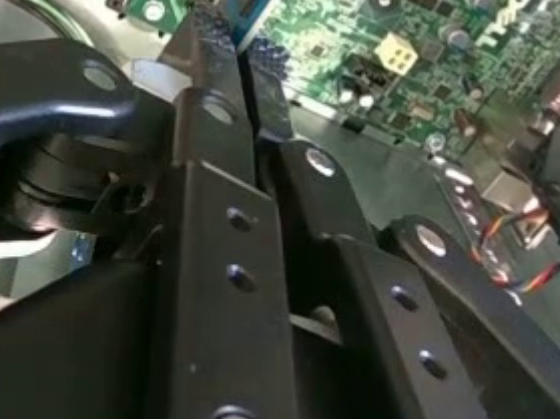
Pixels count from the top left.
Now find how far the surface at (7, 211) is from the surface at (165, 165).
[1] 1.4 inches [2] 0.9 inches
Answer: 2
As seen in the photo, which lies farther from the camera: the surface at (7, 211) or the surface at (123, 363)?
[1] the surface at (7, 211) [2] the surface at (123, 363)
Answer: 1
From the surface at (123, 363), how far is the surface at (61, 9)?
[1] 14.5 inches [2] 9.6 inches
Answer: 2
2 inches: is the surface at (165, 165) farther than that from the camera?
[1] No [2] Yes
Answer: 2
